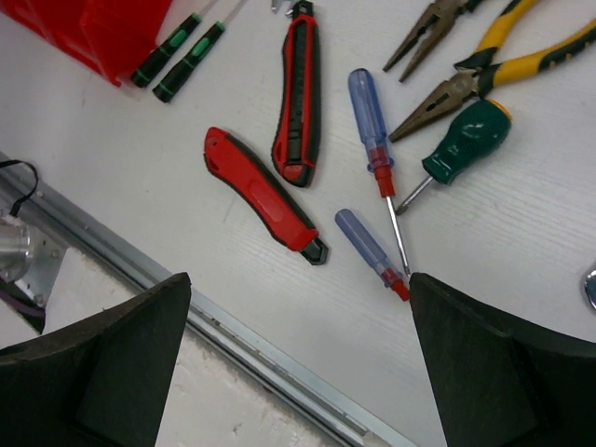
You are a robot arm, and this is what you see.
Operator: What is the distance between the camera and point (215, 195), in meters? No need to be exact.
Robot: 0.35 m
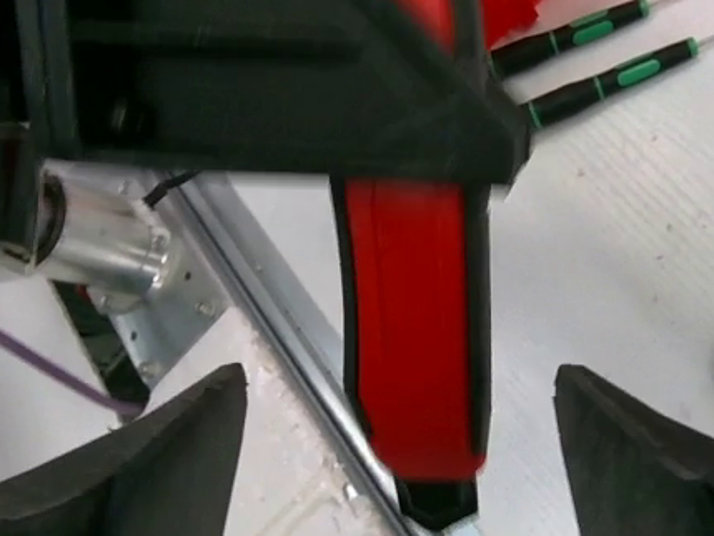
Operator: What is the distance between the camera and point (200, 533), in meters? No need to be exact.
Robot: 0.12 m
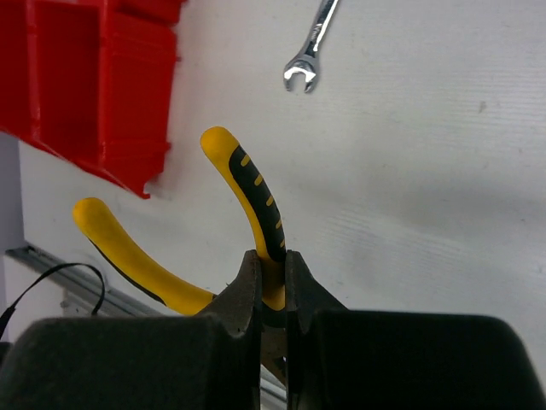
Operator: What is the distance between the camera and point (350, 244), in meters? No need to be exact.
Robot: 0.27 m
